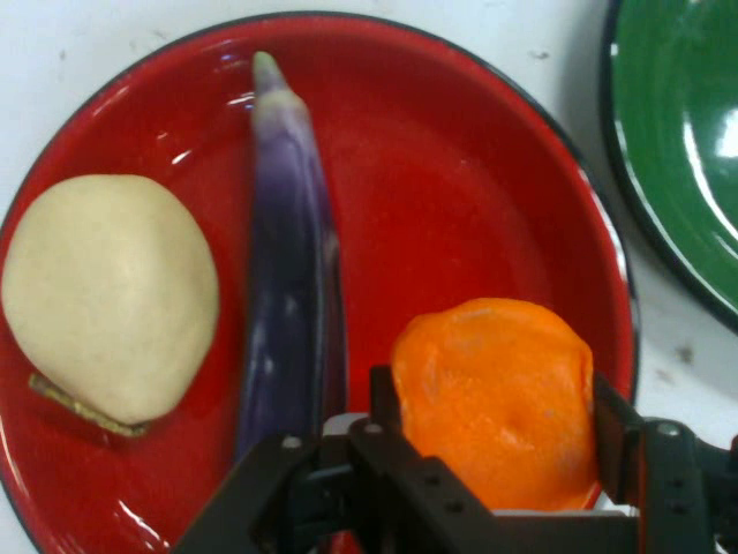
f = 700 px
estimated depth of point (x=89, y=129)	266 millimetres
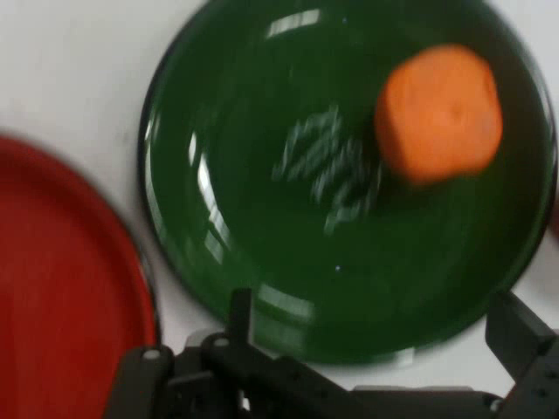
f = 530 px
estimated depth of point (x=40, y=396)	300 millimetres
